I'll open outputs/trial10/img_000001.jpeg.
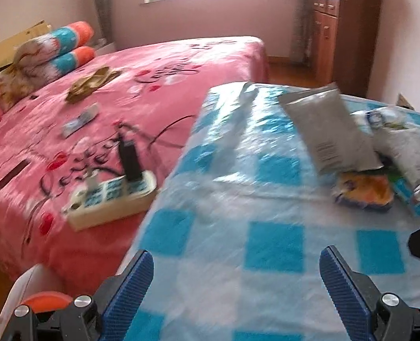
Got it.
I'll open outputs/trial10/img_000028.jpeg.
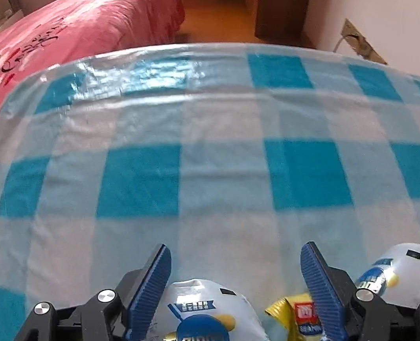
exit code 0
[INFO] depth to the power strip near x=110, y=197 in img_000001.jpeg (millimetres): 389
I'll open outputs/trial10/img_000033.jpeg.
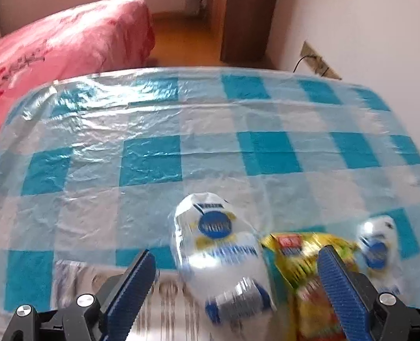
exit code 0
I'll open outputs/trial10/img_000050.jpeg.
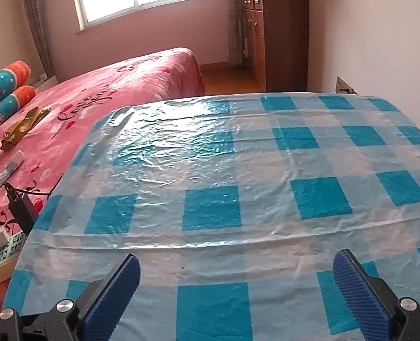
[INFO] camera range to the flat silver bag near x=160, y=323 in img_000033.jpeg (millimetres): 115
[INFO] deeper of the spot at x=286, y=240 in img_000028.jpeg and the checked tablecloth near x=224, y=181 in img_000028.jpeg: checked tablecloth near x=224, y=181 in img_000028.jpeg
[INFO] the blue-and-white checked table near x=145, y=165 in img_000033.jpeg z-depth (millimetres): 213
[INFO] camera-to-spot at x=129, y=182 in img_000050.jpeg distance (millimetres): 286
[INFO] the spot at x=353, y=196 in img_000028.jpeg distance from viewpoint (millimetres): 141
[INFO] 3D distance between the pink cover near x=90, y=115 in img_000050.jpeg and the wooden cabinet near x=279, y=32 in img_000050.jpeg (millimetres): 1243
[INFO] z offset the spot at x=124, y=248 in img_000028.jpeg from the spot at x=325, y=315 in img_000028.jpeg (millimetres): 66
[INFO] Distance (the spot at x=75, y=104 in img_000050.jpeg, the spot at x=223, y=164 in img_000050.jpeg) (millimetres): 968
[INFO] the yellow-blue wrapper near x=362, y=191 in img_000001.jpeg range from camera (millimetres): 237
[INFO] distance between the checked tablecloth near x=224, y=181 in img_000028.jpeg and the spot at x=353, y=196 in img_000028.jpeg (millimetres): 88
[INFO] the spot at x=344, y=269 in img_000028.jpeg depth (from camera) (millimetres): 117
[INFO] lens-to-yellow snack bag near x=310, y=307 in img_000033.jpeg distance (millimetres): 126
